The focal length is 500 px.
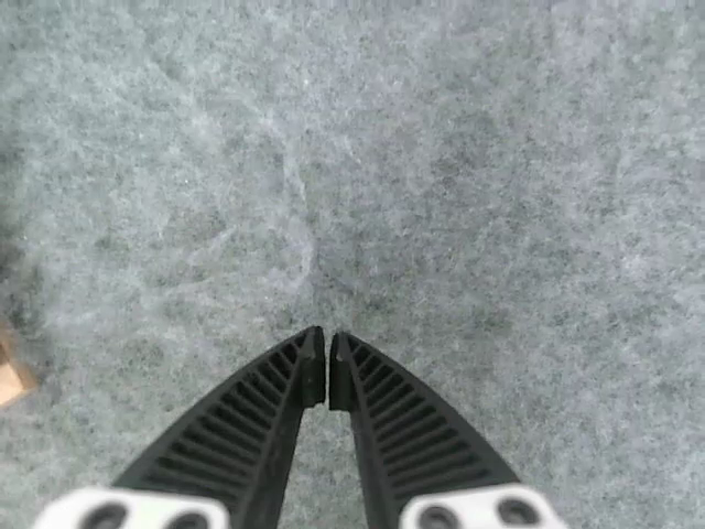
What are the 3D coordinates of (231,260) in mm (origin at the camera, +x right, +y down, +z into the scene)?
(-43, -1, 163)

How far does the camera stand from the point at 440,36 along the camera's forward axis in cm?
17.3

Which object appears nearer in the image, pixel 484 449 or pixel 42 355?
pixel 484 449

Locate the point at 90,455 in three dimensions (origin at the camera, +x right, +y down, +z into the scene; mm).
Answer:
(-85, 60, 156)

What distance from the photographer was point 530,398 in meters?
0.162

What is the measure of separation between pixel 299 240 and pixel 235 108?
50 millimetres

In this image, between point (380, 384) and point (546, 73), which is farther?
point (546, 73)

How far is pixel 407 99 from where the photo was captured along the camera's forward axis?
0.171 metres

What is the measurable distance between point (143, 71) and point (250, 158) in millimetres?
47

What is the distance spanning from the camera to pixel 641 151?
172 mm

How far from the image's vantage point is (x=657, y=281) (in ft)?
0.550

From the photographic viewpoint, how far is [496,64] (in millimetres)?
173

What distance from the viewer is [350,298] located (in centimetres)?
16.3

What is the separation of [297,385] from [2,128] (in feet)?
0.454

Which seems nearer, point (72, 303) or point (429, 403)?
point (429, 403)

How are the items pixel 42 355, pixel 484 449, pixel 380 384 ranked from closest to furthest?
pixel 484 449 < pixel 380 384 < pixel 42 355

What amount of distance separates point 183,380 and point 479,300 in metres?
0.099

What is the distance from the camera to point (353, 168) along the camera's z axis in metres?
0.167

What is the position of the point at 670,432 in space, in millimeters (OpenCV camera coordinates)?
(100, 55, 162)

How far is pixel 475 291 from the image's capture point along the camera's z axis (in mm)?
165

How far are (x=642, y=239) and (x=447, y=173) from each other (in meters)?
0.070

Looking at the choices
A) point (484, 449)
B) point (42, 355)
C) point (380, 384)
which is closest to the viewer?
point (484, 449)

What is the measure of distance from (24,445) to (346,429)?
101 millimetres
